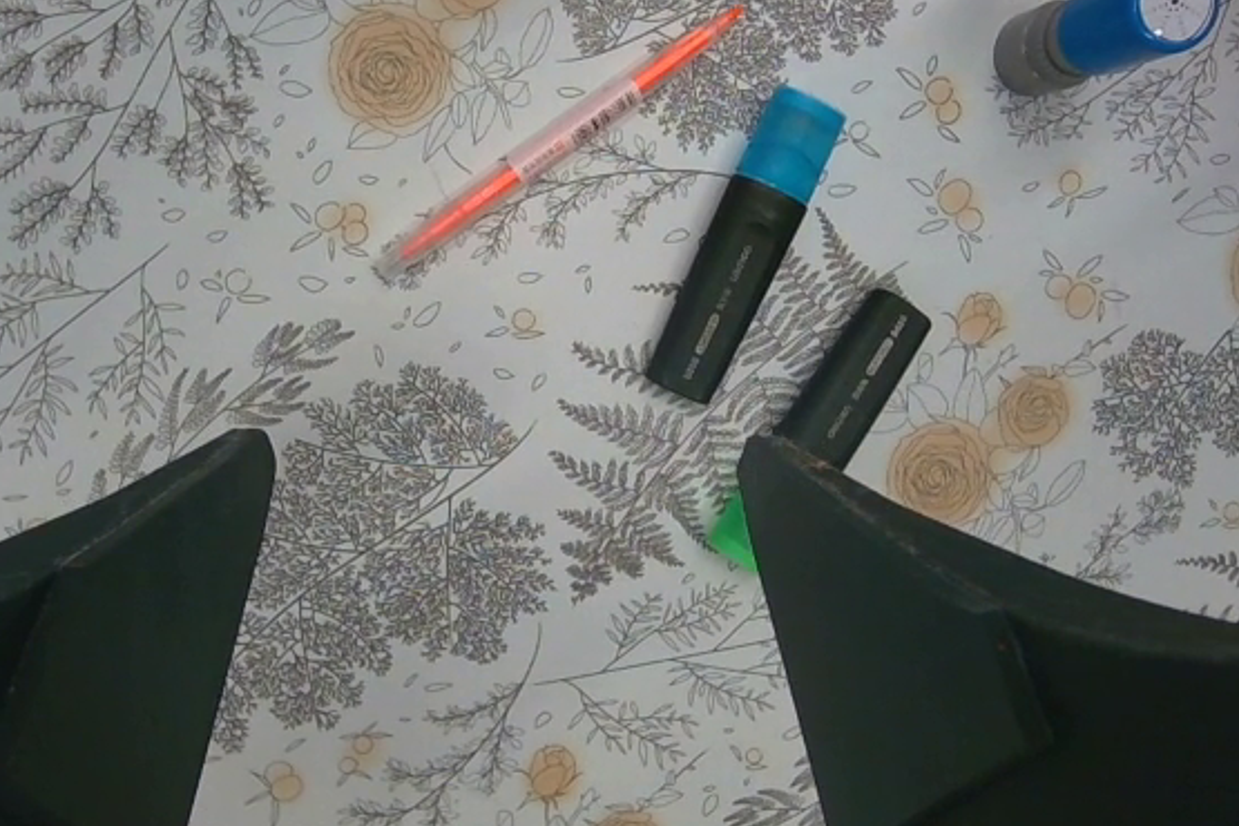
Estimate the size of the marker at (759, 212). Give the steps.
Physical size ~ 10.6 cm
Edge pixels: (676, 396), (812, 97)
Apparent size = sqrt((812 - 676)**2 + (396 - 97)**2) = 328 px
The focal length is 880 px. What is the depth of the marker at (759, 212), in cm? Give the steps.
Distance = focal length * physical size / apparent size = 880 * 10.6 / 328 = 28.4 cm
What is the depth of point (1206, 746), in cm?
5.2
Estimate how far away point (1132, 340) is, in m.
0.31
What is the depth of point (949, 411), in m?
0.31
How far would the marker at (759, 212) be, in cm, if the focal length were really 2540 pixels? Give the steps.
Distance = focal length * physical size / apparent size = 2540 * 10.6 / 328 = 82.1 cm
